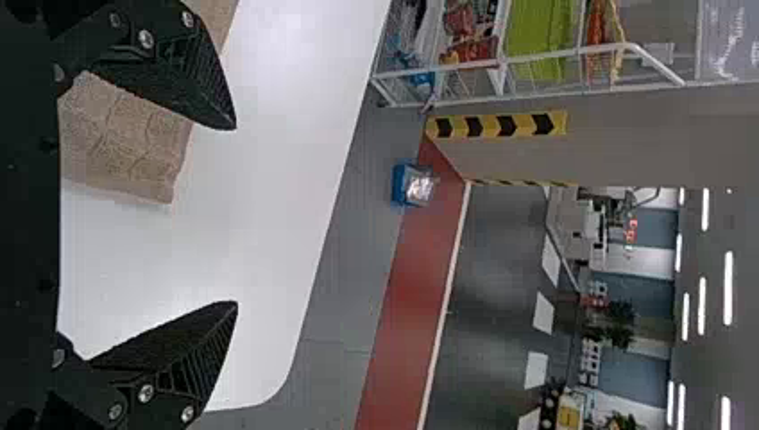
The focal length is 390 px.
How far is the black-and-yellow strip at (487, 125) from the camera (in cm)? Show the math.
Real size ≈ 79.3 cm
Edges: (426, 128), (566, 123)
Size in the image = √((566 - 426)² + (128 - 123)²) = 140 px
Depth = focal length × real size / size in the image = 390 × 79.3 / 140 = 220.9 cm
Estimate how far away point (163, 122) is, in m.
0.275
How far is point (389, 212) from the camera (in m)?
2.131
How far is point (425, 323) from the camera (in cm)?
263.8
